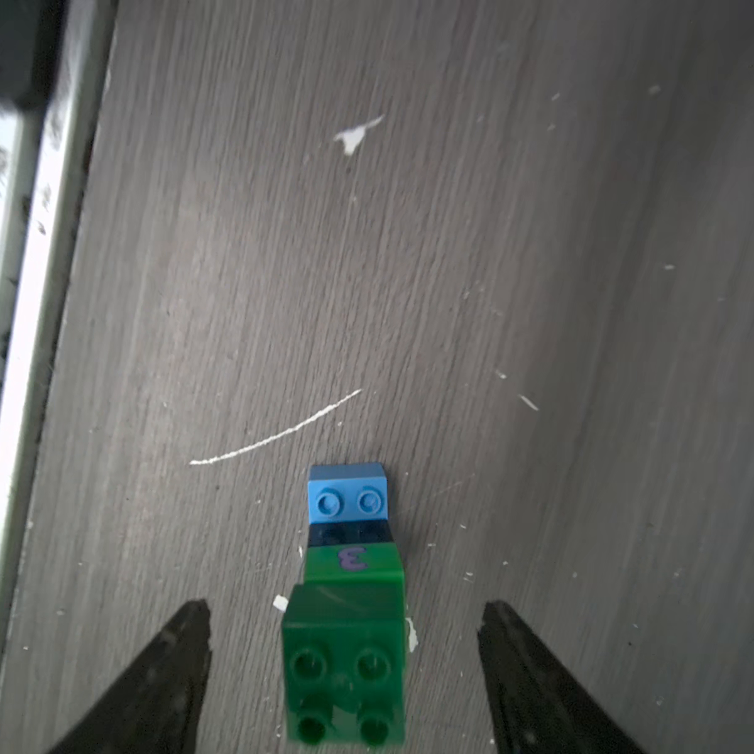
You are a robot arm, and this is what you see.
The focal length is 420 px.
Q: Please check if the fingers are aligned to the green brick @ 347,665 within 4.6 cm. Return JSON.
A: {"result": true}
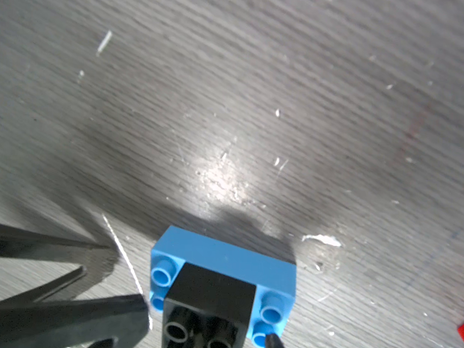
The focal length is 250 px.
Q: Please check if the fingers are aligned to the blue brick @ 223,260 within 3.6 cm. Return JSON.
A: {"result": true}
